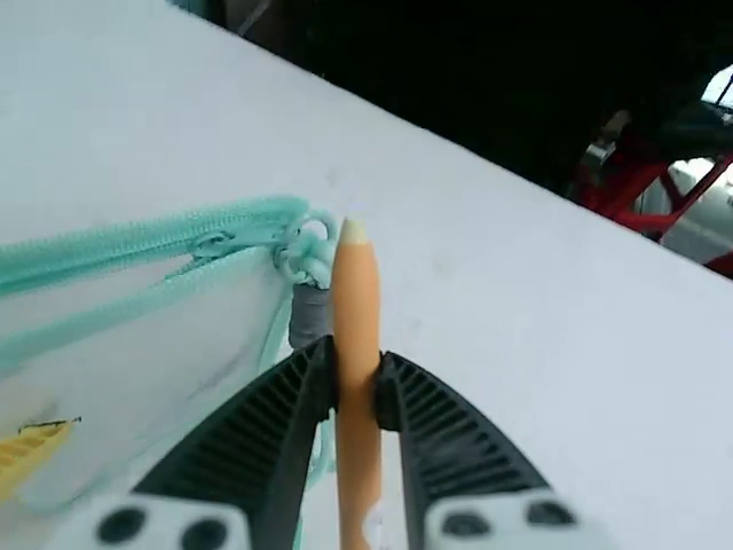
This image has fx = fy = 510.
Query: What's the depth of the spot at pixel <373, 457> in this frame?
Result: 13.9 centimeters
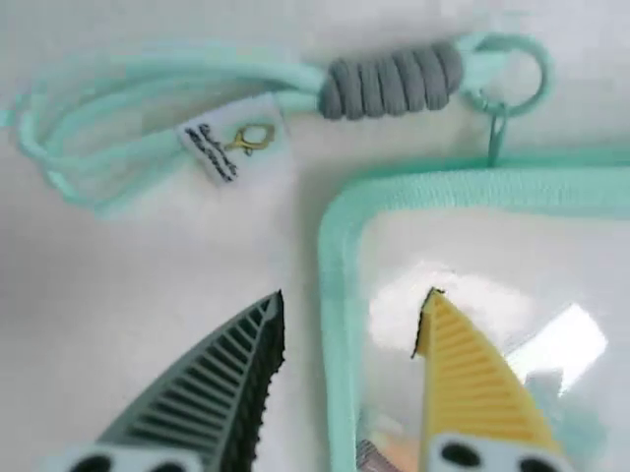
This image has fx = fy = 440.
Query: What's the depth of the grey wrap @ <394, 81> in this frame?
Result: 13.6 centimeters
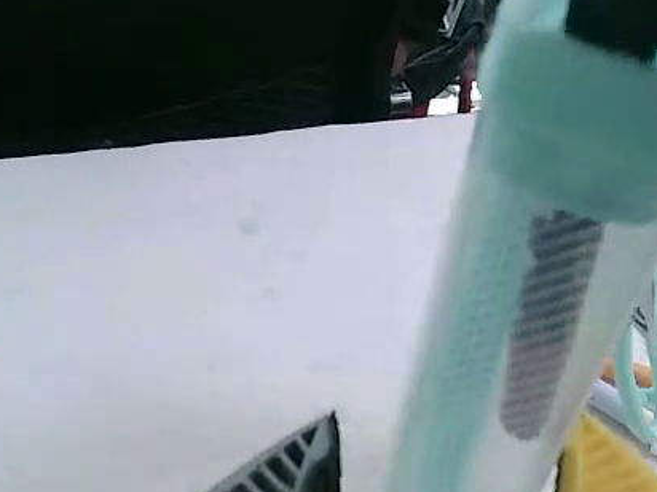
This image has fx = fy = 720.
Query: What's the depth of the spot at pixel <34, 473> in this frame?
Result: 28.1 centimeters
